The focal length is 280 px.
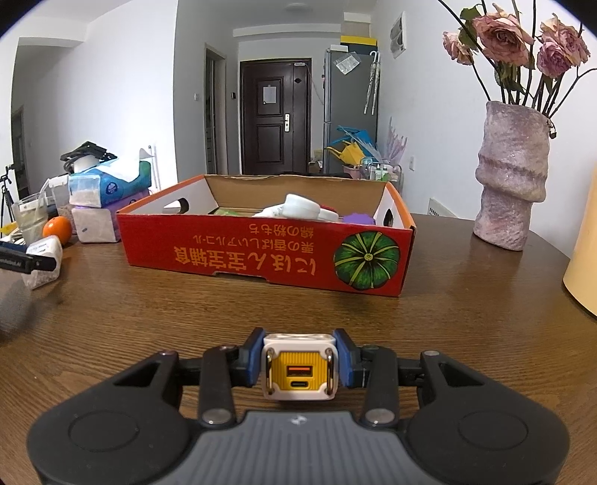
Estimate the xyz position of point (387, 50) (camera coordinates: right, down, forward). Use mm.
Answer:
(802, -2003, 1859)

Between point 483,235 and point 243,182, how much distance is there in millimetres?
433

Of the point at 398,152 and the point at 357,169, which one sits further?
the point at 357,169

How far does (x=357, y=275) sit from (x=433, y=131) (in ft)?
4.581

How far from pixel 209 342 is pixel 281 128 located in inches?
183.71

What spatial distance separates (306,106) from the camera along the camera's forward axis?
399.8 cm

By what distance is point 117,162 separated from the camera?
37.8 centimetres

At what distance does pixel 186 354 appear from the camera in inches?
7.56

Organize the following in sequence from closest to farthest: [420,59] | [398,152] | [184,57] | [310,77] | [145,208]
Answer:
[145,208], [420,59], [398,152], [184,57], [310,77]

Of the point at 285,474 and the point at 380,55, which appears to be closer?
the point at 285,474

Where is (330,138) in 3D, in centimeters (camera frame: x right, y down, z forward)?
(32.1, -137.5, 268.6)

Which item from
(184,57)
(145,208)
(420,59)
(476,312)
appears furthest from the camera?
(184,57)

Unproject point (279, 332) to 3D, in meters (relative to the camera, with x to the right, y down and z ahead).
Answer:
(-0.016, 0.050, 0.219)

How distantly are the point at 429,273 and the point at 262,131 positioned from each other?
15.194 feet

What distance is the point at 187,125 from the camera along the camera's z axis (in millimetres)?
2532

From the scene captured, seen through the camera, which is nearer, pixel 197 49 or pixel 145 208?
pixel 145 208

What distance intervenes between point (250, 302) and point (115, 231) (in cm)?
29.5

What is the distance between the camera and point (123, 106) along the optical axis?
6.838 feet

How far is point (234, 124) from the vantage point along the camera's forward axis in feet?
13.007

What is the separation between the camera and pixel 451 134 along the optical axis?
3.387ft

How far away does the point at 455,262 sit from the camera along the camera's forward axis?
1.093 feet

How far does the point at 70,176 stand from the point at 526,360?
2.160 feet

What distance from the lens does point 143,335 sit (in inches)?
8.10
